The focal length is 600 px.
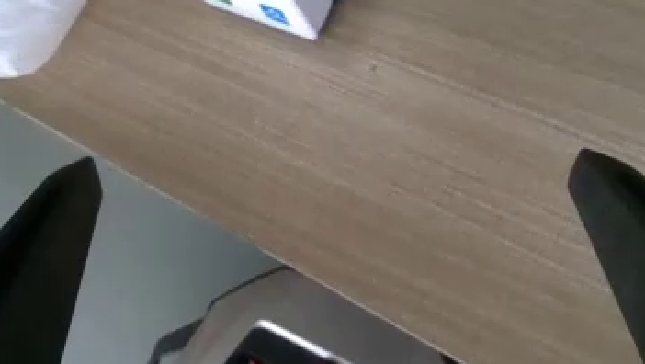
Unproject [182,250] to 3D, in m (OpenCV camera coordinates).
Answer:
(-0.287, 0.141, 1.212)

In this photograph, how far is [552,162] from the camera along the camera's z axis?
13.16 inches

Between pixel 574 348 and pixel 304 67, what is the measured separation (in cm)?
23.0

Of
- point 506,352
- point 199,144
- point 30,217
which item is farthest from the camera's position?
point 199,144

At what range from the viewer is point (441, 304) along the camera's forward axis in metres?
0.33

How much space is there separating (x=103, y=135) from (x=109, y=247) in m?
0.91

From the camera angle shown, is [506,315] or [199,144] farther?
[199,144]

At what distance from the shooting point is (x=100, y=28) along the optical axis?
0.46m

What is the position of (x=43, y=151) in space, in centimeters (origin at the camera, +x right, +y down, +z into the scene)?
(-70.5, -7.8, 147.4)

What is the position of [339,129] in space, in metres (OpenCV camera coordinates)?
(0.010, -0.033, 0.379)

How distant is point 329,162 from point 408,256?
76 mm

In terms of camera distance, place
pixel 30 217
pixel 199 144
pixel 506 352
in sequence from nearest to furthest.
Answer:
1. pixel 30 217
2. pixel 506 352
3. pixel 199 144

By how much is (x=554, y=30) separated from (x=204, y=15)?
0.23 meters

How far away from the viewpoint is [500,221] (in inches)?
13.18

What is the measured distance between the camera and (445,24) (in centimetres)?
37.3

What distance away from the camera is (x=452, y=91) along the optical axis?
362 mm

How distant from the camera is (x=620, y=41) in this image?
1.114ft

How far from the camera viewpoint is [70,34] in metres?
0.47

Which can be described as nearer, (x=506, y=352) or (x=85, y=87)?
(x=506, y=352)

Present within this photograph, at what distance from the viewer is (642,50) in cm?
33.5

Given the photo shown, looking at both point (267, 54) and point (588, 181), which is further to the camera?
point (267, 54)

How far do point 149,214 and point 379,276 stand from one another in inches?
39.32

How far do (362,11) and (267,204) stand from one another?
13.9 centimetres
